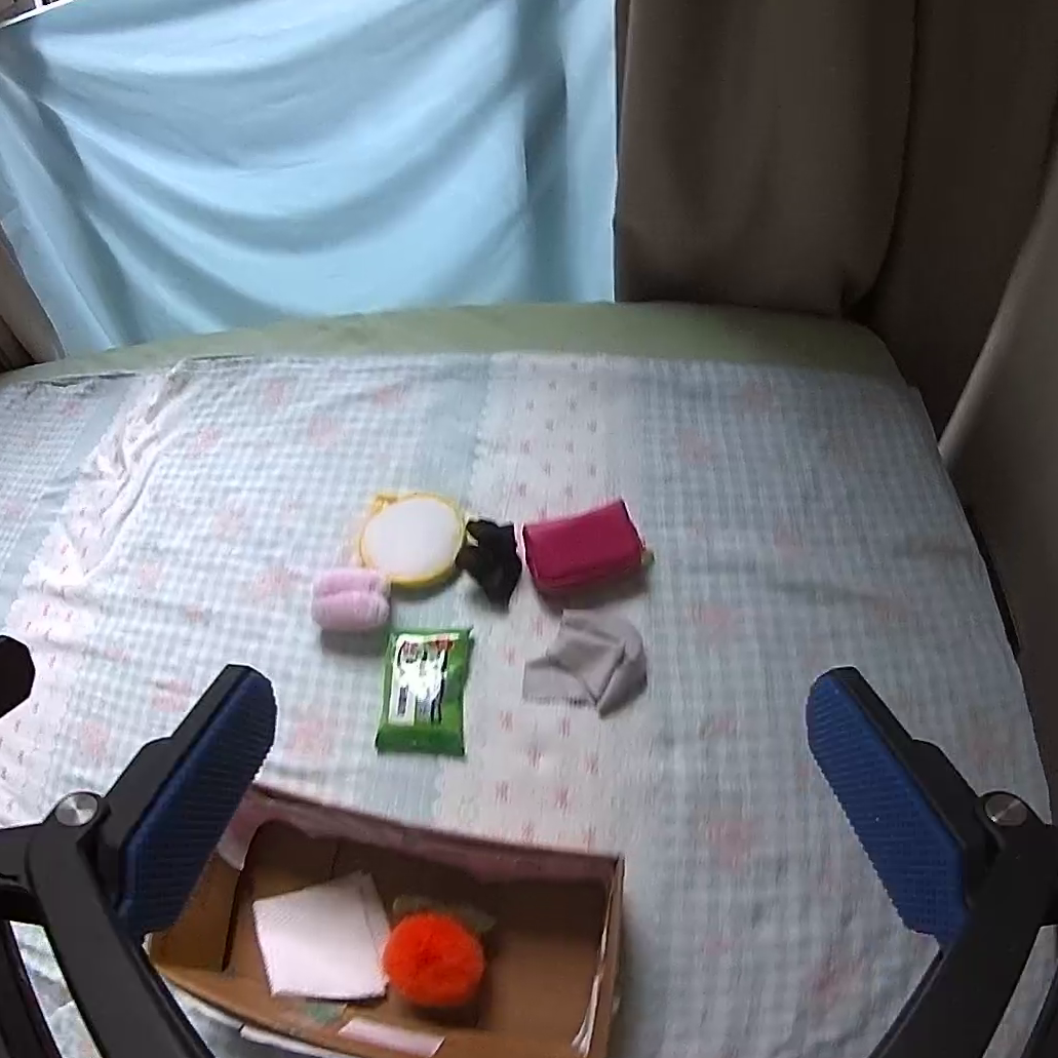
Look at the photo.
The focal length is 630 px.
If pixels are streamed from the bottom row upward, does the green wipes pack arrive before the orange pom-pom?
no

If the lens is focused on the orange pom-pom, should I tell the photographer to turn the focus nearer or farther to sharpen the green wipes pack?
farther

